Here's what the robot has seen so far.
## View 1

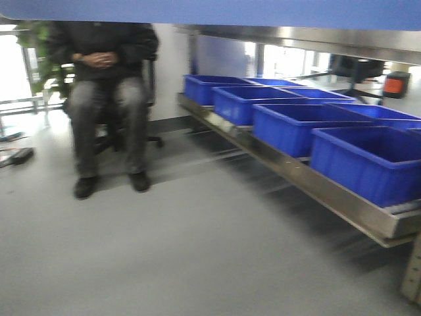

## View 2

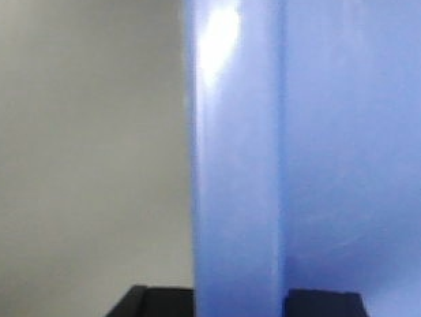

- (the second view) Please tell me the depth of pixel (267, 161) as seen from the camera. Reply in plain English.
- Somewhere near 8.9 cm.
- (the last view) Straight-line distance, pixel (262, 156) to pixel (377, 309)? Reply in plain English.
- It comes to 8.6 cm.
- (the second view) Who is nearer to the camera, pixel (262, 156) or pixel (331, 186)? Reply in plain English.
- I'd say pixel (262, 156).
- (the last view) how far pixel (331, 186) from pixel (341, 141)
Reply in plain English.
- Straight line: 1.0 cm.
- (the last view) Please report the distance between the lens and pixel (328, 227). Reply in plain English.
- 14.9 cm.
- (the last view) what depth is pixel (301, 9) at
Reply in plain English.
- Estimated at 14.4 cm.
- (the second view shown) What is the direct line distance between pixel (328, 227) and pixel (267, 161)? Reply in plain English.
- My estimate is 6.5 cm.
